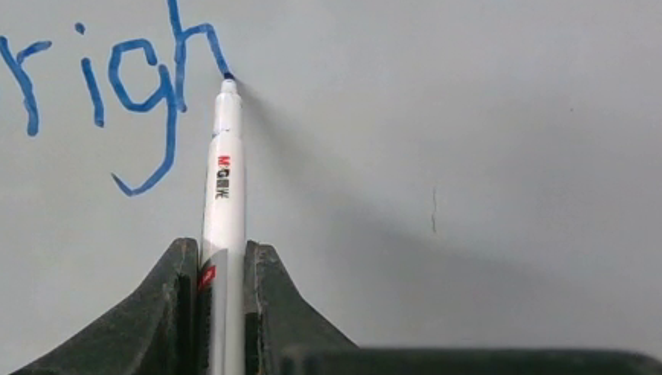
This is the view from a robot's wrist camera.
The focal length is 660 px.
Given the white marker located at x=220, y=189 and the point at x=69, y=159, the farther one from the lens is the point at x=69, y=159.
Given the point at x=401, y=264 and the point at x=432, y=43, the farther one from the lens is the point at x=401, y=264.
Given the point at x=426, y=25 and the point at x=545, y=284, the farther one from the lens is the point at x=545, y=284.
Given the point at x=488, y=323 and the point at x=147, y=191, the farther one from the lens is the point at x=488, y=323.
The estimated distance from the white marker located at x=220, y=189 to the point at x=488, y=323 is 0.157 m.
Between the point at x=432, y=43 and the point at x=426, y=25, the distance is 0.006 m.
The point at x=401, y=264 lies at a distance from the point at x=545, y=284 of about 0.059 m.
